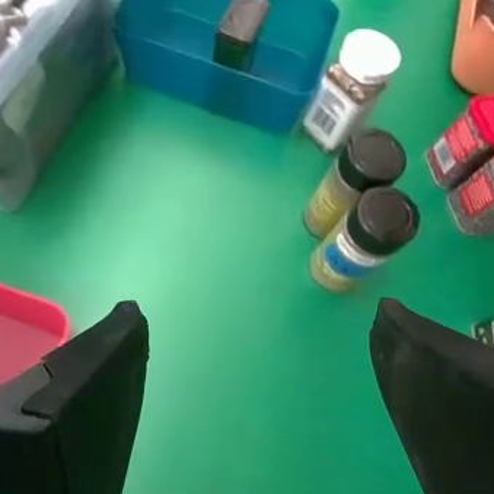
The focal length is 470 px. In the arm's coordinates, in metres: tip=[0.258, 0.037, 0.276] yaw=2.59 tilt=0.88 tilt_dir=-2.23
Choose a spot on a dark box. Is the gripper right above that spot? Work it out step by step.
Dark box: pixel (242, 28)
Spot straight below the gripper: (182, 452)
Offset right in the picture: about 0.032 m
Offset up in the picture: about 0.309 m
Picture right, in the arm's axes = (cos(yaw), sin(yaw)) = (cos(2.59), sin(2.59)) = (-0.852, 0.524)
Picture up, in the arm's axes = (-sin(yaw), cos(yaw)) = (-0.524, -0.852)
Move = offset right * picture right + offset up * picture up = 0.032 * (-0.852, 0.524) + 0.309 * (-0.524, -0.852) = (-0.189, -0.246) m
Target = tip + move = (0.258, 0.037) + (-0.189, -0.246) = (0.069, -0.209) m
Length of the move = sqrt((-0.189)^2 + (-0.246)^2) = 0.310 m
Lined up (within 0.02 m)? 0.310 >= 0.02, so no
